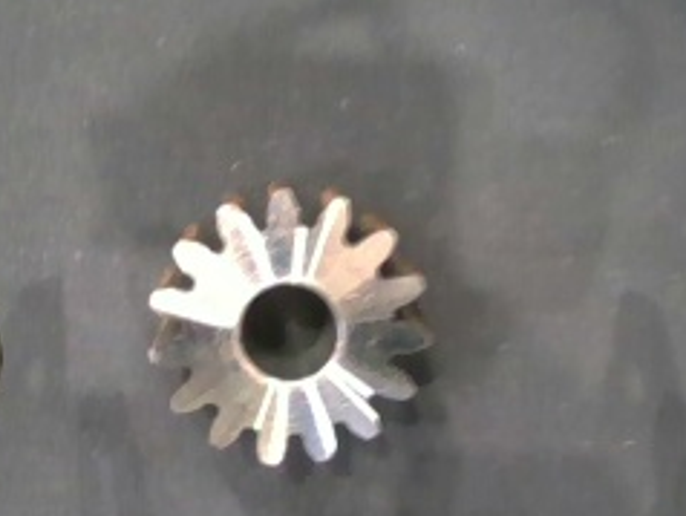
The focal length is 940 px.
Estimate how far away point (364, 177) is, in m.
0.161
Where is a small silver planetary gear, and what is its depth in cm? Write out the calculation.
Pixel: (289, 324)
Edge pixels: (275, 188), (300, 443)
Apparent span = √((300 − 275)² + (443 − 188)²) = 256 px
Physical span ≈ 4.0 cm
Distance from the camera = focal length × physical span / apparent span = 940 × 4.0 / 256 = 14.7 cm
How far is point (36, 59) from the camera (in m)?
0.153
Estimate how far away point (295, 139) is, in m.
0.159
